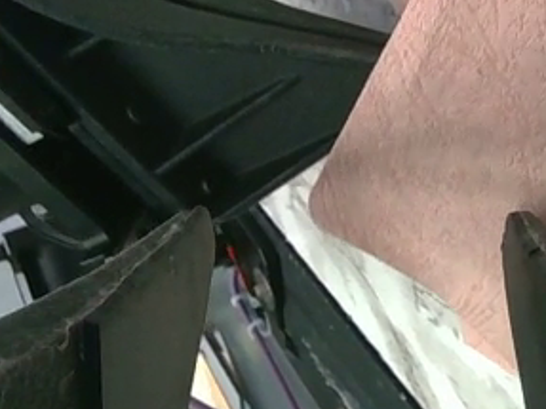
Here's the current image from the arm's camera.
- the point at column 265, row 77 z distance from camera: 19.9cm
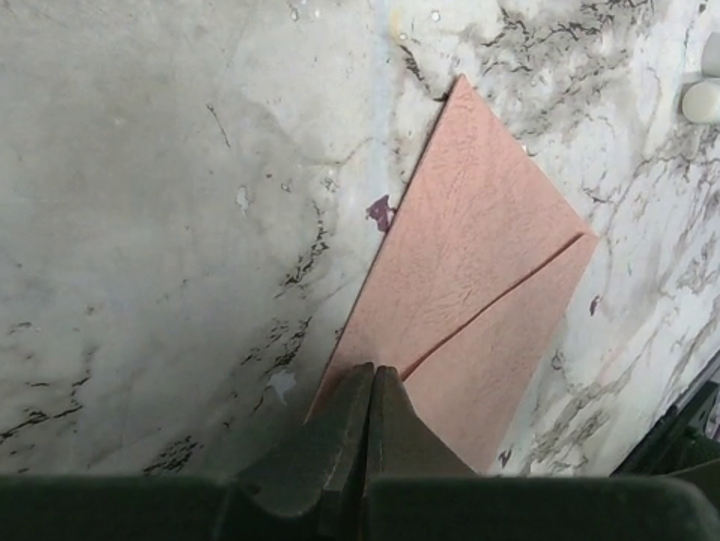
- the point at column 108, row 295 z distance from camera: 10.1cm
